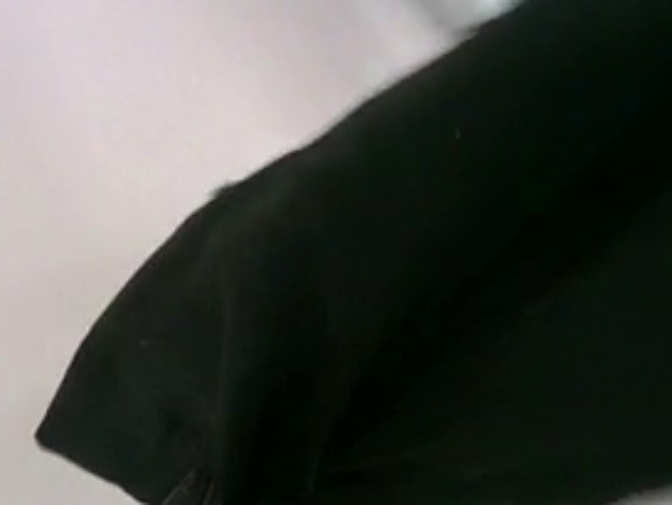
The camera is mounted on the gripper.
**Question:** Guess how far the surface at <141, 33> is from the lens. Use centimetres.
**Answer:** 44.6

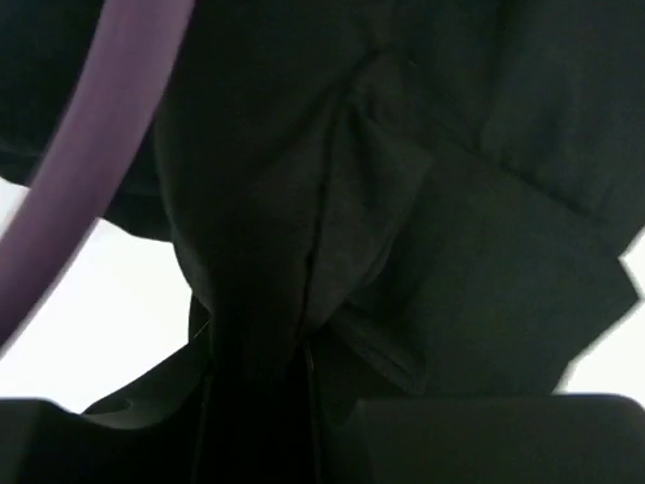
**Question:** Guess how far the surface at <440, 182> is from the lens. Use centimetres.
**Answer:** 24.8

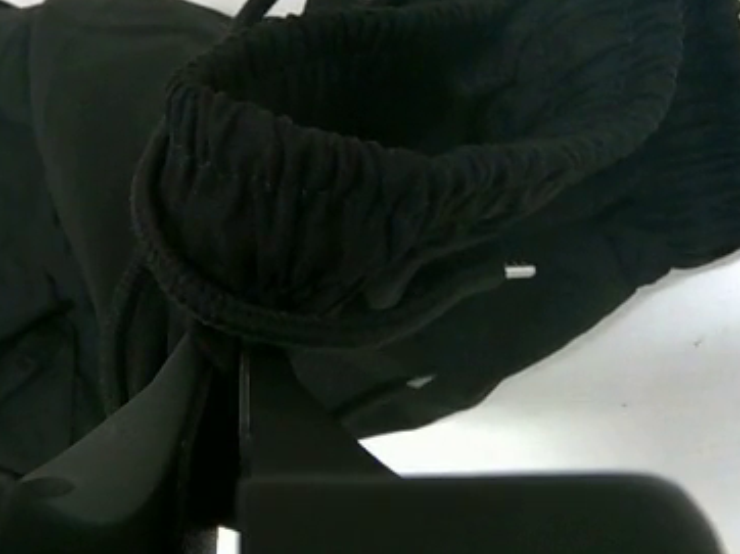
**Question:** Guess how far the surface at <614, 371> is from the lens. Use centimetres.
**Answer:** 27.4

